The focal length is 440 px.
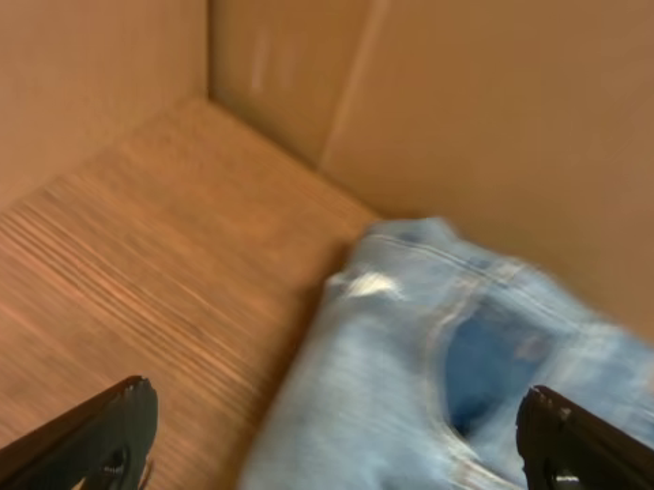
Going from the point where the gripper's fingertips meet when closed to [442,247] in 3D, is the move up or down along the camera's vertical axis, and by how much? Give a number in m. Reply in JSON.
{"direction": "up", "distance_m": 0.033}

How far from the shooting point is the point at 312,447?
18.2 centimetres

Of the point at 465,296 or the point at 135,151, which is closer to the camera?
the point at 465,296

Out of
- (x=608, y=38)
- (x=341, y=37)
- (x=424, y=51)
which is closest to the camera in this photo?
(x=608, y=38)

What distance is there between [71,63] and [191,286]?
141mm

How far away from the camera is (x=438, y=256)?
0.822 feet

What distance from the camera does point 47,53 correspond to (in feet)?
0.77

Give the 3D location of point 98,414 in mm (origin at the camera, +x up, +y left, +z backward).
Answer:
(-29, 39, -76)

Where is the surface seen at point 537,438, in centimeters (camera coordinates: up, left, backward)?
(-3.8, -4.1, -8.5)

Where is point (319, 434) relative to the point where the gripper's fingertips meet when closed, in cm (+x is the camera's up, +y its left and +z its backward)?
(-4.5, 0.5, -8.9)

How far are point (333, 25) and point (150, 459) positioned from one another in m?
0.24

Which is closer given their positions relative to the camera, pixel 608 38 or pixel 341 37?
pixel 608 38

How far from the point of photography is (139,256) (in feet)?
0.89

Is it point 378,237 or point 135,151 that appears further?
point 135,151

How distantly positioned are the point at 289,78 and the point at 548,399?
0.808ft

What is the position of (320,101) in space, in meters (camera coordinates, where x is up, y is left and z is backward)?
(0.090, 0.004, -0.277)

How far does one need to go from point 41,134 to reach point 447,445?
275 millimetres

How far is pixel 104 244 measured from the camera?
0.27m

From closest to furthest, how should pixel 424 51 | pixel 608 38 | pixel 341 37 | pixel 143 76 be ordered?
pixel 608 38, pixel 424 51, pixel 341 37, pixel 143 76

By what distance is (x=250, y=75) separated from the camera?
0.30m

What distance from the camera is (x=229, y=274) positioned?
0.28 metres

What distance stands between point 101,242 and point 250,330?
0.10 m

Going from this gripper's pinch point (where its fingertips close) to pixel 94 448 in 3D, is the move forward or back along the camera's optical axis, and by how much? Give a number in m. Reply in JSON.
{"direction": "back", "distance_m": 0.021}

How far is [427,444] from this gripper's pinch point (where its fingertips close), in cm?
11.3

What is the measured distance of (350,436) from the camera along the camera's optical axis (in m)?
0.18

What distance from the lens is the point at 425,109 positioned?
23.8 centimetres

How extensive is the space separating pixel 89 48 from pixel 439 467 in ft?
0.92
